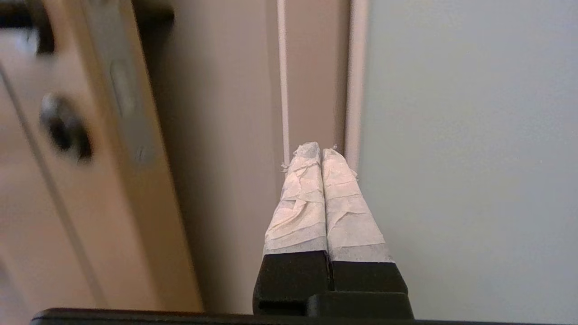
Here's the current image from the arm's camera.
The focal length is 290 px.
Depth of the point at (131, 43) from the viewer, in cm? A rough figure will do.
21 centimetres
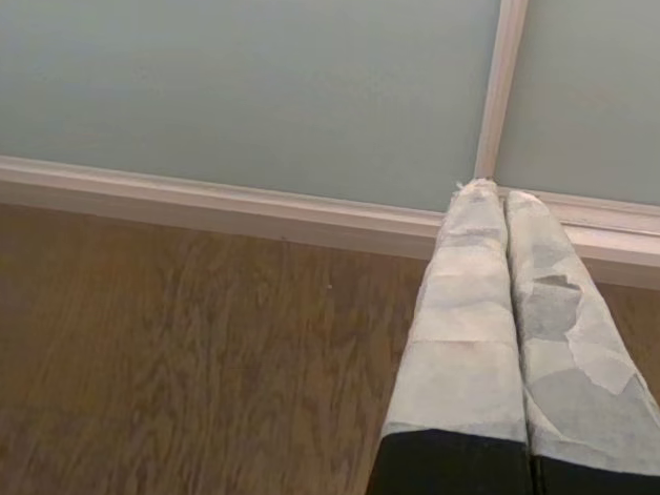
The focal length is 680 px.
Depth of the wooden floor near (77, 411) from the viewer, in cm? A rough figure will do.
71 centimetres
